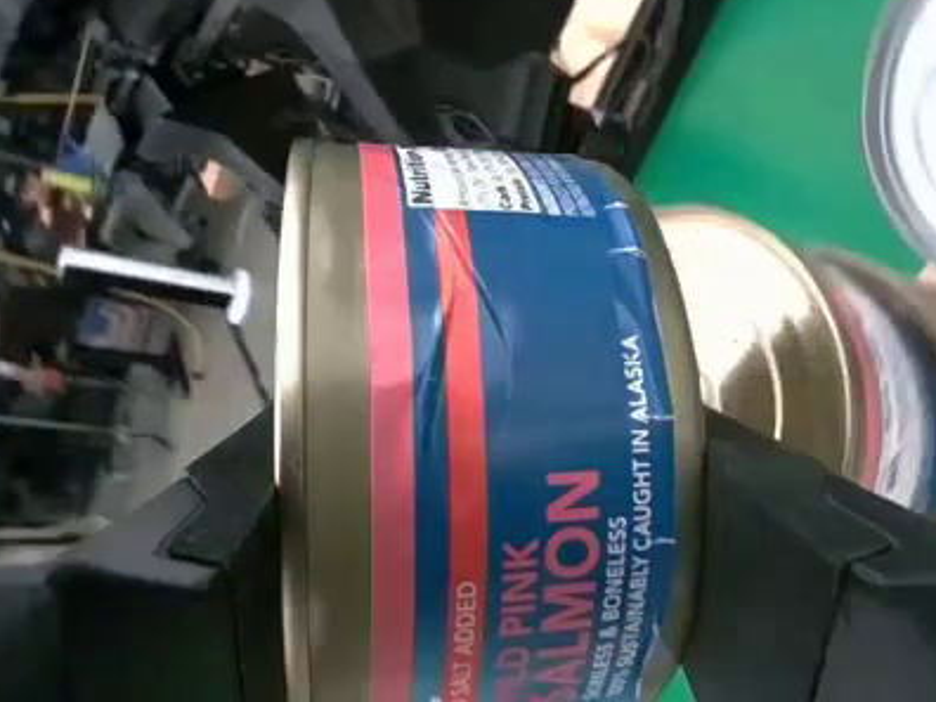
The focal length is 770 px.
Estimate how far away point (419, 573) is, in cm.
7.4
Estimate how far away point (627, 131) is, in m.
0.645
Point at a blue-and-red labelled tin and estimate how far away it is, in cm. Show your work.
Position in the image: (488, 410)
Endpoints: (280, 423), (700, 423)
Apparent span = 700 - 280 = 420 px
True span ≈ 4.4 cm
Distance = focal length * true span / apparent span = 770 * 4.4 / 420 = 8.1 cm
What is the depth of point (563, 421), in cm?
7.6
